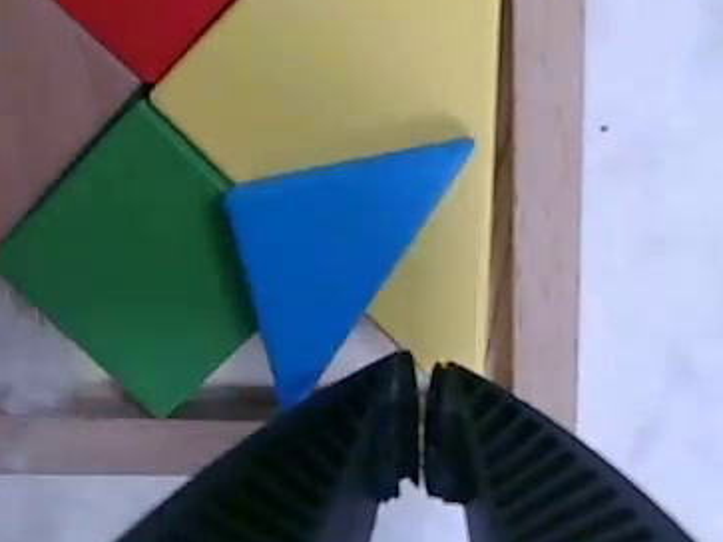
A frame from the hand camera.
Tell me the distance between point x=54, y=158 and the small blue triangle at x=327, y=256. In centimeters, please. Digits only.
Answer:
4.0
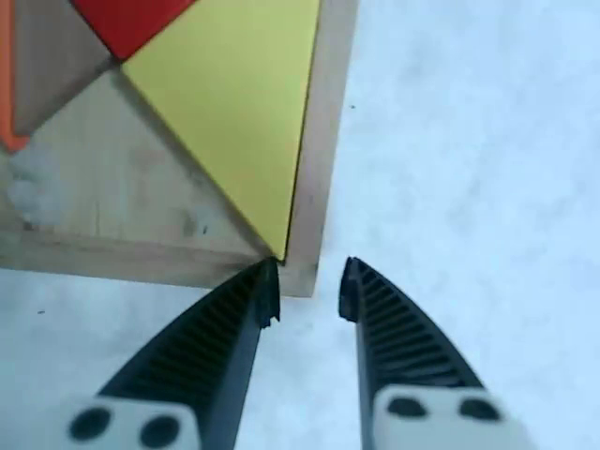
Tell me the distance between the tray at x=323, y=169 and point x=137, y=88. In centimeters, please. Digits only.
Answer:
5.4
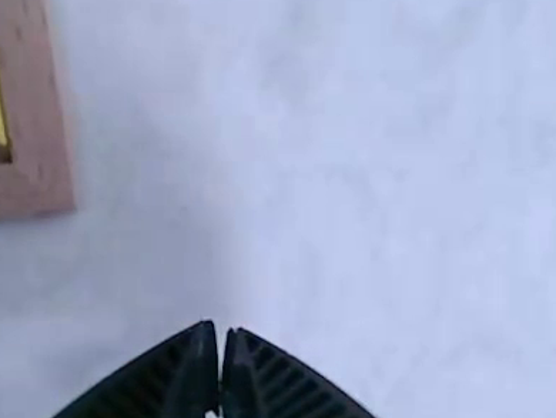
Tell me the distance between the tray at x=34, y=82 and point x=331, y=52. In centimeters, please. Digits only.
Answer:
5.1
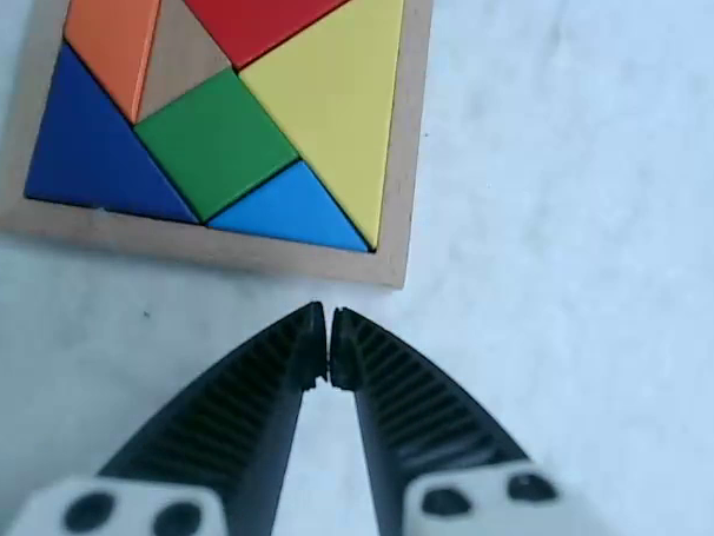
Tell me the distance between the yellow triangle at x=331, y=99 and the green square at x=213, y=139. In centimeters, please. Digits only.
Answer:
3.9
